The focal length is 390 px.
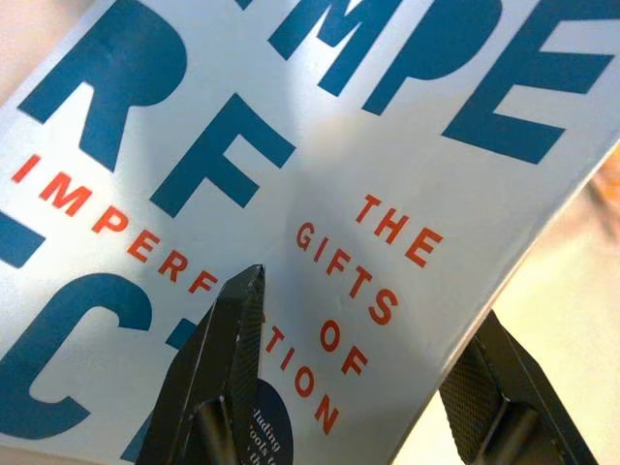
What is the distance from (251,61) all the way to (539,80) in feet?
0.239

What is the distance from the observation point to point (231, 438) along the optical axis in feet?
0.228

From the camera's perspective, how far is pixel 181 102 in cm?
10.9

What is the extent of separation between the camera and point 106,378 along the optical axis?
102mm

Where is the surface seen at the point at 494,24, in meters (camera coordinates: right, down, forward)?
(0.041, -0.046, 0.089)

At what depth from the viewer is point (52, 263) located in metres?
0.100

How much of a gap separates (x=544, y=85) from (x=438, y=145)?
23 mm

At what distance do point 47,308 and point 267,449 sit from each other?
0.065m

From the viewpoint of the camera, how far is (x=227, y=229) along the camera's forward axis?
110 millimetres

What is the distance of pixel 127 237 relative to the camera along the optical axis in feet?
0.343

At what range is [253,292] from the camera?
0.091 meters

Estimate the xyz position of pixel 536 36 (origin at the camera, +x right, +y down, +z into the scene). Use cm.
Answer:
(4.7, -4.0, 8.3)

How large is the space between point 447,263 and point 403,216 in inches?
0.59

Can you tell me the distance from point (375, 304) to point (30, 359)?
8.7cm

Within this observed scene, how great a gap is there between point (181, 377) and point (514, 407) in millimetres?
57

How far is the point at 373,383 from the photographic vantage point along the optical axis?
3.14 inches

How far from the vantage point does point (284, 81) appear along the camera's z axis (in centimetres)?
11.3

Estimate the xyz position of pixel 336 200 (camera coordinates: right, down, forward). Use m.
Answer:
(0.006, -0.007, 0.101)

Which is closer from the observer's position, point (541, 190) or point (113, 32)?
point (541, 190)

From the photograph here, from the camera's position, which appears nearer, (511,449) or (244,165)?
(511,449)
